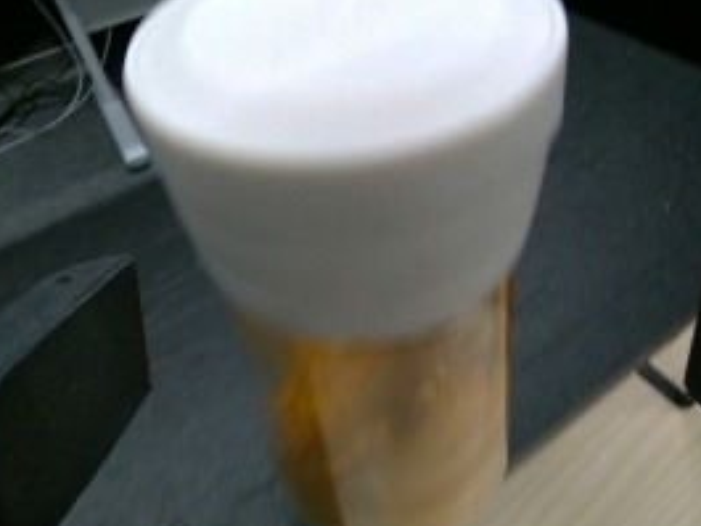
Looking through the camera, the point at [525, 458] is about 19.9 centimetres away.
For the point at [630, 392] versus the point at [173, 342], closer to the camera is the point at [173, 342].
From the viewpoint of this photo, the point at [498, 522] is 39.5 centimetres away.
